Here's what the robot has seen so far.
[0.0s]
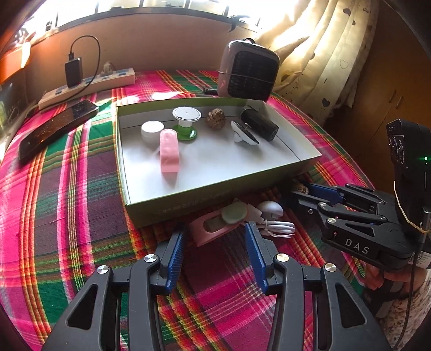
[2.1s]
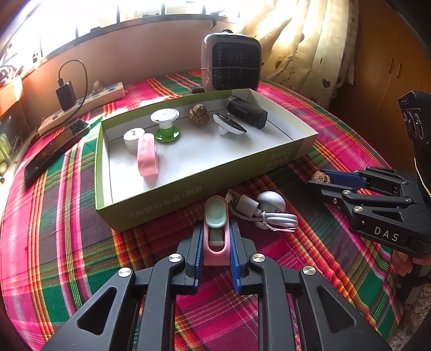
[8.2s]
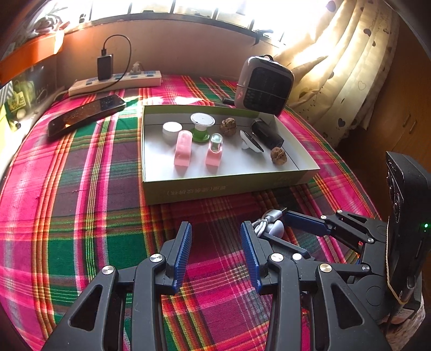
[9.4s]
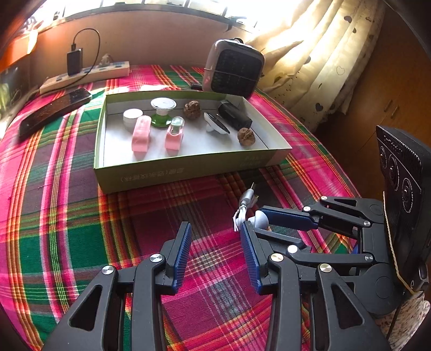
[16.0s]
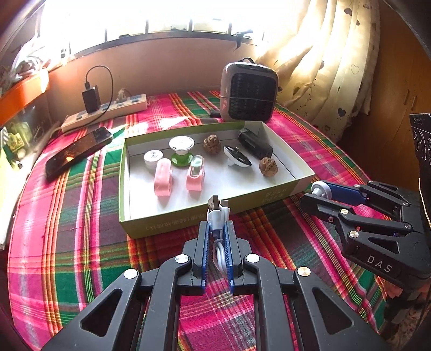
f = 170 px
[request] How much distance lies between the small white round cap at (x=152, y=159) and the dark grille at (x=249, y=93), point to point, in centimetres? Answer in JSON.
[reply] {"value_cm": 21.5}
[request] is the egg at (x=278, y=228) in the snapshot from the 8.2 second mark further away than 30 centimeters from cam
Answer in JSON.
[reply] {"value": false}
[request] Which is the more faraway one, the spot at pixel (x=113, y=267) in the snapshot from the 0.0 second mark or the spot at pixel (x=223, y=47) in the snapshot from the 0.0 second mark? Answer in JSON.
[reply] {"value": "spot at pixel (x=223, y=47) in the snapshot from the 0.0 second mark"}
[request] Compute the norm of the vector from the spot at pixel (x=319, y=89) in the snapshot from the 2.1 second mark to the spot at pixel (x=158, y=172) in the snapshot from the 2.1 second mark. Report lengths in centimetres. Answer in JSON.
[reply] {"value_cm": 90.6}
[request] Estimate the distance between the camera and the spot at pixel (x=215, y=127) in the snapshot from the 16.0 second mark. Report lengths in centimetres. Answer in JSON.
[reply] {"value_cm": 26.1}
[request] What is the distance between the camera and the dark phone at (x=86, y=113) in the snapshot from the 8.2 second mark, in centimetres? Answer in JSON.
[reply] {"value_cm": 20.7}
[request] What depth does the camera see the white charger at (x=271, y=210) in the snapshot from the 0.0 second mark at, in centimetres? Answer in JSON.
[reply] {"value_cm": 13.4}
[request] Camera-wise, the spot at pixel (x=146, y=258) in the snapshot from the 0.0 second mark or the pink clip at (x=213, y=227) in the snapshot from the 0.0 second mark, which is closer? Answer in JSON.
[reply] {"value": "spot at pixel (x=146, y=258) in the snapshot from the 0.0 second mark"}
